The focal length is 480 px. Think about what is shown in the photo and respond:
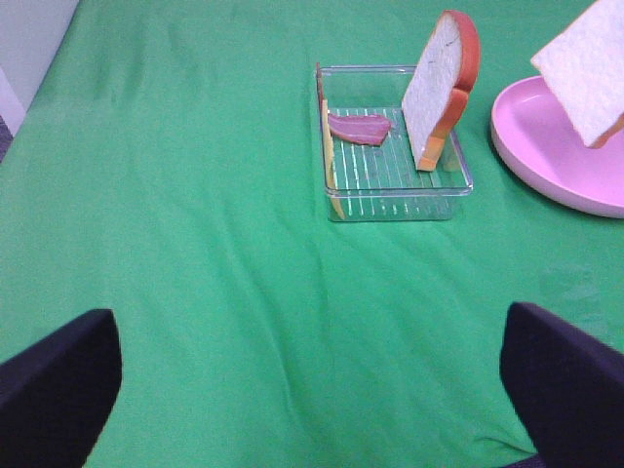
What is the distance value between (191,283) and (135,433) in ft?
0.397

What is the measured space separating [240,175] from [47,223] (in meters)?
0.183

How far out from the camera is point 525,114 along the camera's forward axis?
55.9cm

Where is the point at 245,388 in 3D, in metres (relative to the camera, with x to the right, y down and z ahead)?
(-0.047, 0.129, 0.354)

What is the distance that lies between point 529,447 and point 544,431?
27.7 centimetres

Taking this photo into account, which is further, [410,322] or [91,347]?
[410,322]

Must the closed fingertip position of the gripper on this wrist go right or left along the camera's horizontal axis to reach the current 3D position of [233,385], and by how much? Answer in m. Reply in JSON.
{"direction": "left", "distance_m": 0.056}

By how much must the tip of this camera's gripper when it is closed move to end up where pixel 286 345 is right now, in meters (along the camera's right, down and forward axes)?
(-0.019, 0.072, 0.255)

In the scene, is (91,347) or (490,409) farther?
(490,409)

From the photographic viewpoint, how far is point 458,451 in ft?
1.085

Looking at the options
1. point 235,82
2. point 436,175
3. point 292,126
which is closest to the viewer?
point 436,175

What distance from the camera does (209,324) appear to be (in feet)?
1.265

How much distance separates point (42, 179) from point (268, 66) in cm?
29.7

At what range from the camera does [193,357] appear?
36.8 cm

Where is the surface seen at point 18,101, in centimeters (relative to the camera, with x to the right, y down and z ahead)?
(-31.8, -12.1, 52.9)

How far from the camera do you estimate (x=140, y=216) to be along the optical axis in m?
0.455

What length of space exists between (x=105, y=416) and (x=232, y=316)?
28.0 cm

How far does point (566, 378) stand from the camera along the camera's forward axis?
9.5cm

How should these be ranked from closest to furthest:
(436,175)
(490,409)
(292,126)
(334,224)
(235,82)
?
(490,409), (334,224), (436,175), (292,126), (235,82)

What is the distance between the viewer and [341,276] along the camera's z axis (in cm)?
41.8

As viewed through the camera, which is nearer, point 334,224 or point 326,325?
point 326,325

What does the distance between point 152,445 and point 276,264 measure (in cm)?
16.5

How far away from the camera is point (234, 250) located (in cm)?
43.3

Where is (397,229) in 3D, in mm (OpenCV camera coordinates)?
(82, 16, 454)

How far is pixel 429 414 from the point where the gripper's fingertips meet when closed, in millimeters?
265

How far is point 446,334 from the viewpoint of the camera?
0.386m

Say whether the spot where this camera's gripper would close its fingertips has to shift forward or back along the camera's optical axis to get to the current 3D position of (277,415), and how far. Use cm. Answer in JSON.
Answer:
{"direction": "forward", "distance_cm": 22.1}
